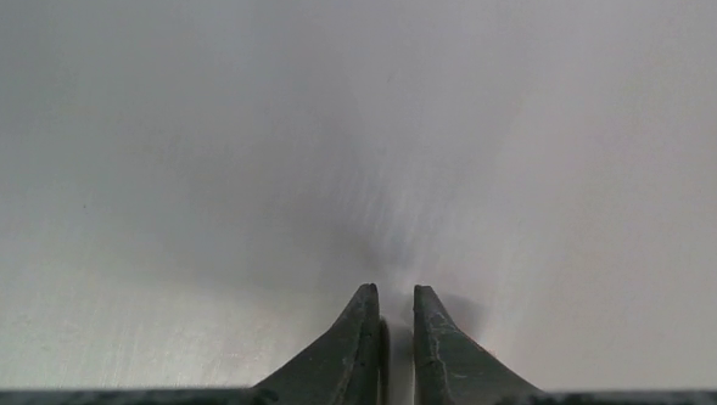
the point at (x=601, y=354) depth value ... 18.5 centimetres
more distant of the point at (x=645, y=211) / the point at (x=364, y=286) ... the point at (x=645, y=211)
depth gap the point at (x=358, y=273) vs the point at (x=354, y=398) ... 8.2 centimetres
